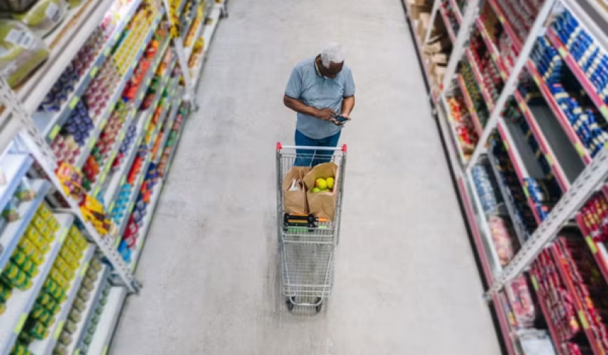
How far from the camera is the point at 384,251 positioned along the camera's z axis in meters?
3.66

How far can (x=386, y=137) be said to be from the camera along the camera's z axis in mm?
4715

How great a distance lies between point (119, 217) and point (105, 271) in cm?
43

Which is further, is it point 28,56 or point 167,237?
point 167,237

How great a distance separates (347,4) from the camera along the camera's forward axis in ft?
23.7

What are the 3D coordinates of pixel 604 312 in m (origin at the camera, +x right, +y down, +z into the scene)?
(1.79, 0.80, 2.39)

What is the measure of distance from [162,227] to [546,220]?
316 cm

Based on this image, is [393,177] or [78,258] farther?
[393,177]

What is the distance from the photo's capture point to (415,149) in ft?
15.1

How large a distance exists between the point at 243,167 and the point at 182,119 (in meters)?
1.04

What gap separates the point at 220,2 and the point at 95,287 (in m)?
5.14

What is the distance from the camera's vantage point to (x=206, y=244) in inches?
144

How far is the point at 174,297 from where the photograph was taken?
10.9ft

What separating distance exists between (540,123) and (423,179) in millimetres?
1408

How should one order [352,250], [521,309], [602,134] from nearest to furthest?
[602,134] < [521,309] < [352,250]

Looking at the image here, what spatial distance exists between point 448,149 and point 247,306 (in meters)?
2.74

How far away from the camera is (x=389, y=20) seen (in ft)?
22.4

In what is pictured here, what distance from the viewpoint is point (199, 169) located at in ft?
14.1

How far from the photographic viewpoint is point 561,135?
2961 mm

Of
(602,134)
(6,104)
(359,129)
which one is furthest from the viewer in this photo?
(359,129)

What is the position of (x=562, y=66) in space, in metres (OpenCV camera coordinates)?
(1.80, -0.78, 2.80)

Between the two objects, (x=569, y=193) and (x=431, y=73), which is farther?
(x=431, y=73)

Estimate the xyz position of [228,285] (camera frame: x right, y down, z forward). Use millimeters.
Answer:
(-637, 909, 3393)
